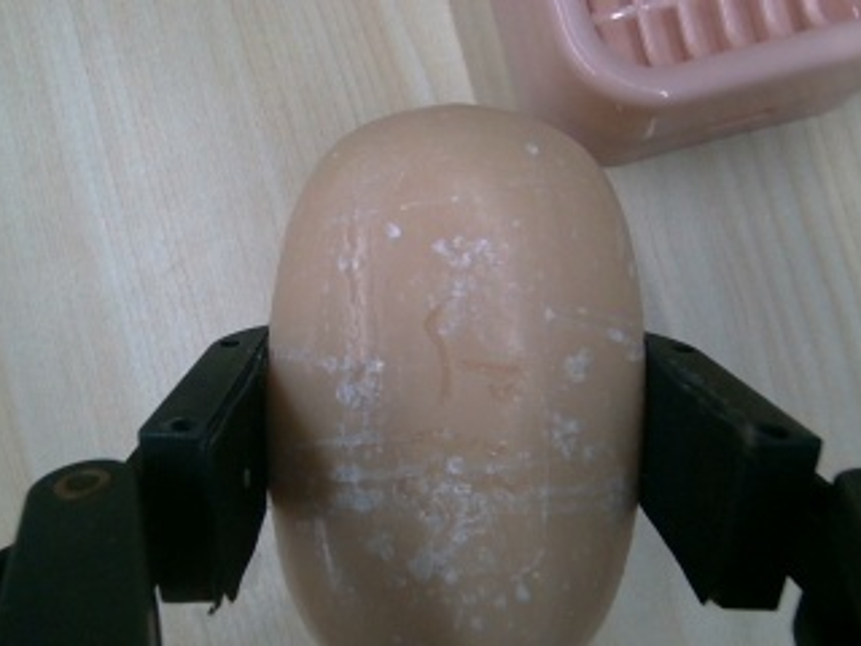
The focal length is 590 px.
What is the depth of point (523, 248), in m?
0.073
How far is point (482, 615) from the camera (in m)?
0.071
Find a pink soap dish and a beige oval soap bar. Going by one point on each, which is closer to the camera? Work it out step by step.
Pink soap dish: pixel (652, 74), depth ≈ 10.3 cm
Beige oval soap bar: pixel (456, 388), depth ≈ 7.1 cm
Compare the depths: 7.1 < 10.3
Answer: beige oval soap bar
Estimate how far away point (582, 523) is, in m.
0.075
